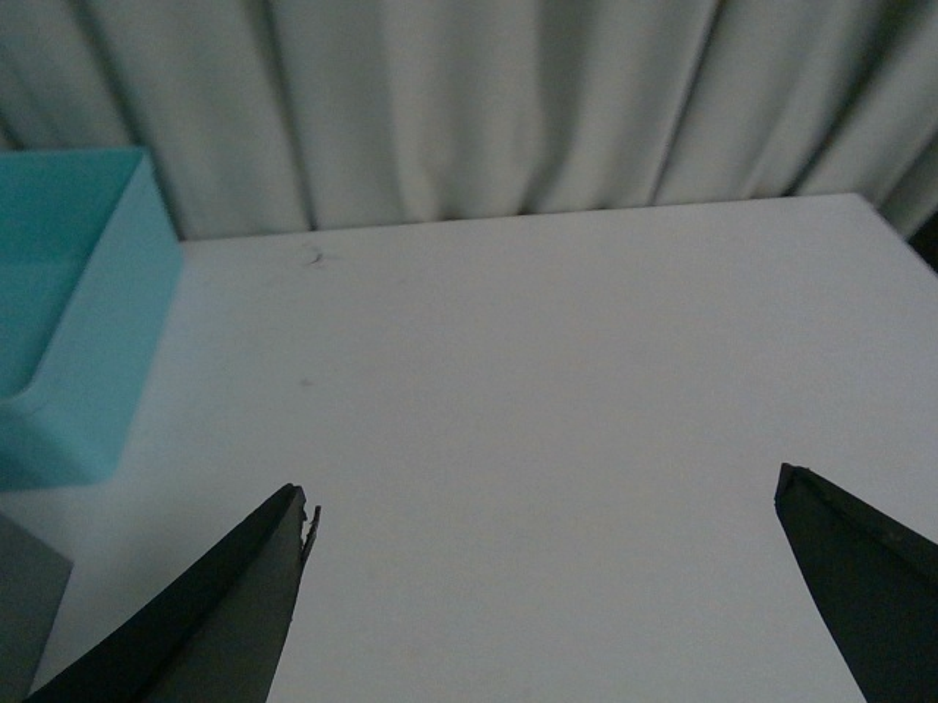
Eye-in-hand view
| lateral gap to the blue box located at (60, 372) | 23 cm left |
| end effector to the blue box located at (60, 372) axial | 19 cm |
